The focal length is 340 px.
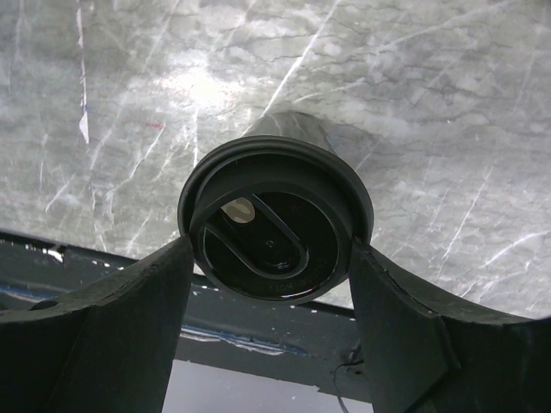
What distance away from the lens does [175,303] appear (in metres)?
0.12

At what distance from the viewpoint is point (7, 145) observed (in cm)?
25.1

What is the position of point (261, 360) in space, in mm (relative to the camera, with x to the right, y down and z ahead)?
(-22, 163, 354)

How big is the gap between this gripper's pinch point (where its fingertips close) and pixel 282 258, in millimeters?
14

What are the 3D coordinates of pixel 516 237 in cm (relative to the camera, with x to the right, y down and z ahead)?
(18.3, 2.6, 26.1)

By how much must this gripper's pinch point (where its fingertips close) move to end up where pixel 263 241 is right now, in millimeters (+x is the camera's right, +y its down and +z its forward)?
(-4, -2, 7)

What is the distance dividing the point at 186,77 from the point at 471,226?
234 millimetres

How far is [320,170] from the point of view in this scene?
5.60 inches

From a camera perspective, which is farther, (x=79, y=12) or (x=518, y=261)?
(x=518, y=261)

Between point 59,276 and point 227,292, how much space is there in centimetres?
23.5

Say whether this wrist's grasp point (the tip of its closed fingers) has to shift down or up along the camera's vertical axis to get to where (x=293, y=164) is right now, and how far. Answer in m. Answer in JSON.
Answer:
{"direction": "up", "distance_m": 0.035}

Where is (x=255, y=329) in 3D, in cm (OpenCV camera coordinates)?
(-2.7, 12.3, 33.3)

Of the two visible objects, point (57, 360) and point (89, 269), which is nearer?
point (57, 360)

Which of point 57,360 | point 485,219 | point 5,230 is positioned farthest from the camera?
point 5,230

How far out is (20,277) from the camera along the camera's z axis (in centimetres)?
31.9

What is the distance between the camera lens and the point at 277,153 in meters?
0.14

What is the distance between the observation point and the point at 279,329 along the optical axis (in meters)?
0.33

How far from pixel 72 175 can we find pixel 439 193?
27.8cm

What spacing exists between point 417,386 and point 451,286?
251 mm

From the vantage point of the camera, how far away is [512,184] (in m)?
0.24

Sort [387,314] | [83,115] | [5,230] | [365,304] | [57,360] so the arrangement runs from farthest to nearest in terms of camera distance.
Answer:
[5,230] > [83,115] > [365,304] > [387,314] > [57,360]

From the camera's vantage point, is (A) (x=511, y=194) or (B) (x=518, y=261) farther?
(B) (x=518, y=261)

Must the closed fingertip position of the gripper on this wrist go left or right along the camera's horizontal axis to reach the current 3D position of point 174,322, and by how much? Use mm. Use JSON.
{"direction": "left", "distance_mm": 34}

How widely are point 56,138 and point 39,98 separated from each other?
0.03 m

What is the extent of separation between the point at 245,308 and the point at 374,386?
225 mm

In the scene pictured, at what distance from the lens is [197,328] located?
0.34 metres

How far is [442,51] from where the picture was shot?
198 mm
